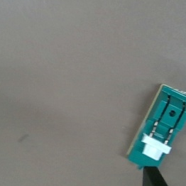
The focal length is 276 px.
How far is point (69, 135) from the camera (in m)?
0.431
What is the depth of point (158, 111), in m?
0.363
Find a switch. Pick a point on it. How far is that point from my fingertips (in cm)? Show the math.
Where the fingertips would meet: pixel (61, 181), depth ≈ 16.4 cm
Switch: pixel (162, 125), depth ≈ 37.1 cm
Forward = object depth - fingertip depth = 37.1 - 16.4 = 20.7 cm
Right of the fingertips ≈ 12.3 cm
Down from the fingertips ≈ 0.2 cm
Distance = sqrt(forward^2 + right^2 + down^2) = sqrt(20.7^2 + 12.3^2 + 0.2^2) = 24.1 cm
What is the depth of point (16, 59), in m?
0.436
